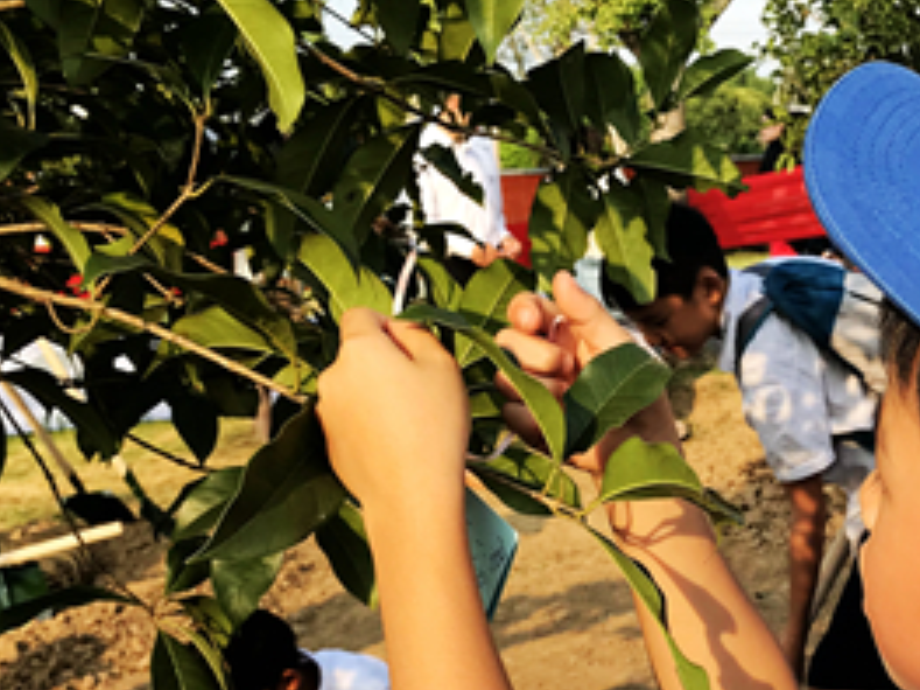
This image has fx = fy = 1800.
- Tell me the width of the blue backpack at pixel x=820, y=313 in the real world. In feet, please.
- 0.8 feet
